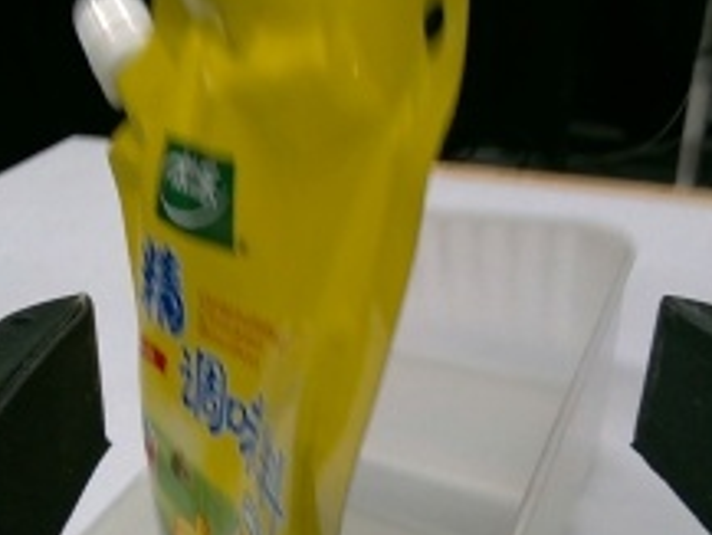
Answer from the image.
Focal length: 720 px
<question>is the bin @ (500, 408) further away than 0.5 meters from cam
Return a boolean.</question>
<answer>false</answer>
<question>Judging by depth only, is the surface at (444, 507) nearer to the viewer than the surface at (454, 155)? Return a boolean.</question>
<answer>true</answer>
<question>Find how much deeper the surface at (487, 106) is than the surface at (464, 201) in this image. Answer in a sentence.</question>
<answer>The depth offset of the surface at (487, 106) relative to the surface at (464, 201) is 1.515 meters.</answer>
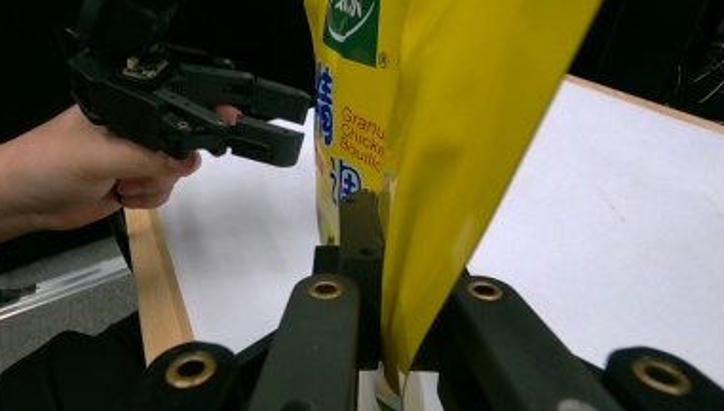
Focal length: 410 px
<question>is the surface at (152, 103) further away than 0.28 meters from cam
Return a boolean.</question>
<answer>false</answer>
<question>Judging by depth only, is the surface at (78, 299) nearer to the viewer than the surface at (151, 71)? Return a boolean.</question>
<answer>false</answer>
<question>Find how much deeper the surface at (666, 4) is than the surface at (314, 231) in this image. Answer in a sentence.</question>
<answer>The depth offset of the surface at (666, 4) relative to the surface at (314, 231) is 0.920 meters.</answer>
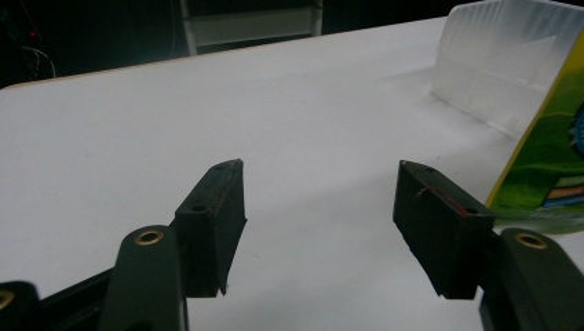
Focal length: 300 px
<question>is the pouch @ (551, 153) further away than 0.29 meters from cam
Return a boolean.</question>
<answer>false</answer>
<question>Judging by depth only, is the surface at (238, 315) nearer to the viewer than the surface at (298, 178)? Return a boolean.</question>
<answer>true</answer>
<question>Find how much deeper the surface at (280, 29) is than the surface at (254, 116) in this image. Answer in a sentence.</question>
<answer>The depth offset of the surface at (280, 29) relative to the surface at (254, 116) is 1.366 meters.</answer>
